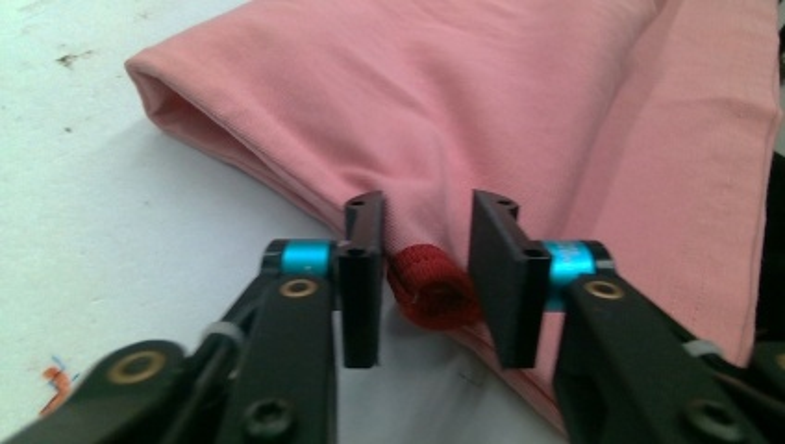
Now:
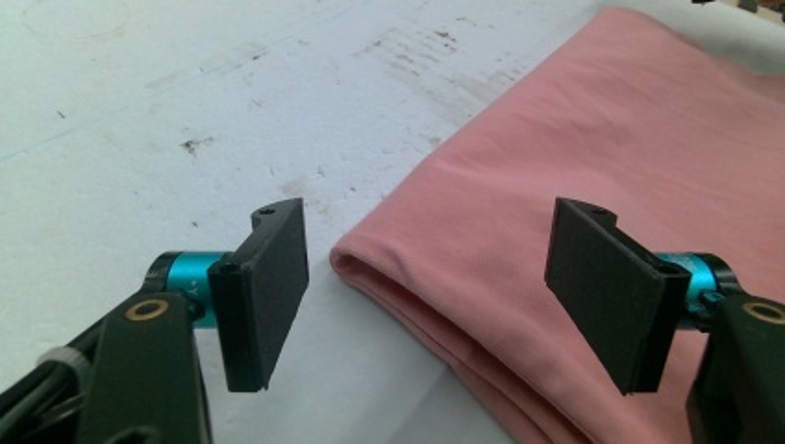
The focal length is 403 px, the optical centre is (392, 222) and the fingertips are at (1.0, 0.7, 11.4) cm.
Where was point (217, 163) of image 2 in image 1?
[95, 73]
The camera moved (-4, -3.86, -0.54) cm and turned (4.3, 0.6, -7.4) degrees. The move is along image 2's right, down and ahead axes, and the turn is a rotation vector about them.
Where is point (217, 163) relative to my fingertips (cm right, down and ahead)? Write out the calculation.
Match in image 1: (95, 73)
Lens distortion: small
With the camera's turn undone = (95, 73) rotated by (-4.3, -0.6, 7.4) degrees = (116, 69)
Parallax in x = 116 - 217 = -101 px
Pixels from centre = 116 - 392 = -276 px
Depth = (focal length · move right - pixels from centre · move ahead) / parallax = (403 · (-4) - (-276) · (-0.54)) / (-101) = (-1612 - 149.04) / (-101) = -1761.04 / (-101) = 17.4 cm
Right of the camera = (x - centre x) · depth / focal length = (217 - 392) · 17.4 / 403 = -7.6 cm
Down from the camera = (y - centre y) · depth / focal length = (163 - 222) · 17.4 / 403 = -2.5 cm
Offset = (right, down, depth) - fingertips = (-7.6, -2.5, 17.4) - (1.0, 0.7, 11.4) = (-8.6, -3.2, 6.0) cm
Would closing now pinch that exact spot? no
